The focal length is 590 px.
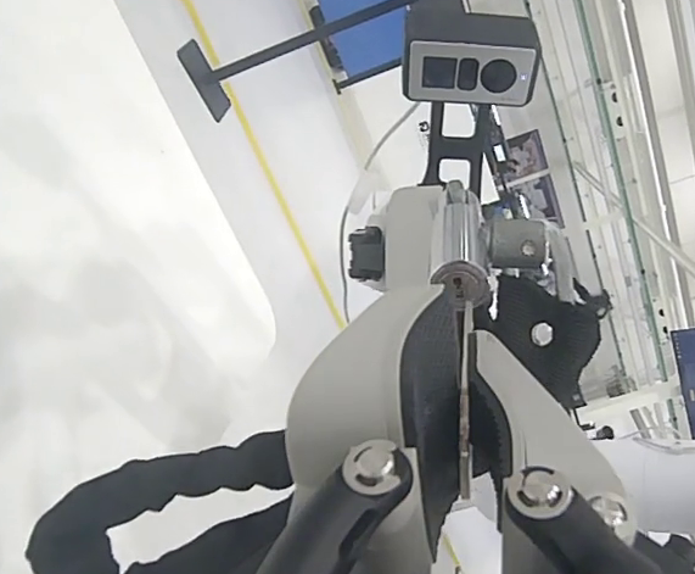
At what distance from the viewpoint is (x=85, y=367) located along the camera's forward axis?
418 mm

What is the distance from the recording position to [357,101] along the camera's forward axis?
431.6 cm

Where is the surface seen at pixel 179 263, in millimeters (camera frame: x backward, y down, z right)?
(-558, -20, -149)

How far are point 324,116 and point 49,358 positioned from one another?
3.810 metres

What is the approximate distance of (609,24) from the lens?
4.601 m

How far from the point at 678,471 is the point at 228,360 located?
426mm

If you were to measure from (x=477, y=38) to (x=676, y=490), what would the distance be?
41.6 centimetres

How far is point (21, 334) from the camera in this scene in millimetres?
382

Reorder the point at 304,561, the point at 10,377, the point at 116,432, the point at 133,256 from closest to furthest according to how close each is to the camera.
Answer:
the point at 304,561, the point at 10,377, the point at 116,432, the point at 133,256

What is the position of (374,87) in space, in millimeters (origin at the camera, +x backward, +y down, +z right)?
(-4273, -1424, 196)

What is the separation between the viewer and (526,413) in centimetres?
10.0

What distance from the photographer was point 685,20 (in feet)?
13.394

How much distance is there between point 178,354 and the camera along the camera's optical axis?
51.2cm

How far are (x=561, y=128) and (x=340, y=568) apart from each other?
18.007 feet

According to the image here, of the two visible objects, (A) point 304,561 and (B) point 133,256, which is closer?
(A) point 304,561

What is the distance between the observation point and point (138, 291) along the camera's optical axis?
495 millimetres

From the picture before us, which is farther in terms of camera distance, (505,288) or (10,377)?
(10,377)

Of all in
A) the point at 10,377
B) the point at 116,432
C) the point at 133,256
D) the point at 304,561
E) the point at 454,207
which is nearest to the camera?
the point at 304,561

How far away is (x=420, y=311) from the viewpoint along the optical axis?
113 mm

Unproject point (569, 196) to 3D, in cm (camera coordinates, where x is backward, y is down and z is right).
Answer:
(-522.5, -84.9, 204.6)

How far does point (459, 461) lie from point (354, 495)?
0.038 meters

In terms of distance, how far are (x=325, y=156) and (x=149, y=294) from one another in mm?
3378

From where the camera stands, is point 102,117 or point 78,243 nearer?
point 78,243
